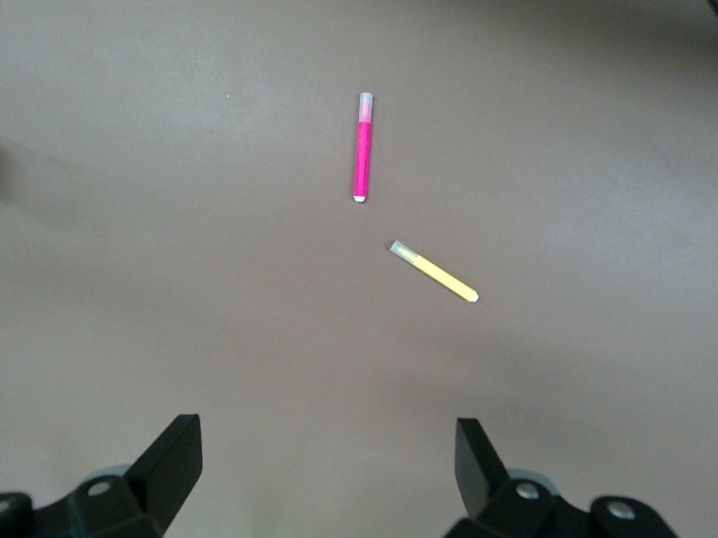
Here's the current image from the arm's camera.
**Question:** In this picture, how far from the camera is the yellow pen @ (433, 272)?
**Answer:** roughly 572 mm

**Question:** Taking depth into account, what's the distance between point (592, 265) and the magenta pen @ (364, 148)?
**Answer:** roughly 336 mm

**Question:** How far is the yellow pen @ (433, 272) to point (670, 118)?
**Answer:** roughly 350 mm

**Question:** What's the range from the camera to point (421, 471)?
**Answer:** roughly 624 mm

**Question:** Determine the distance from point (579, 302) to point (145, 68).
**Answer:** roughly 642 mm

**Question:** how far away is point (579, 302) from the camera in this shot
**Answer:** roughly 577 mm

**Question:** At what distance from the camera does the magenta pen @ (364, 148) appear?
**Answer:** roughly 546 mm

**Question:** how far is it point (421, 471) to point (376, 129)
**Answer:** roughly 480 mm

